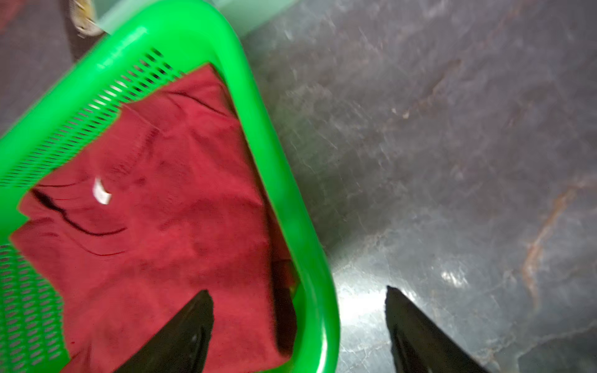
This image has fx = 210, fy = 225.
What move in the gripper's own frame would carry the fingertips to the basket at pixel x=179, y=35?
9.5 centimetres left, 11.2 centimetres up and 13.7 centimetres forward
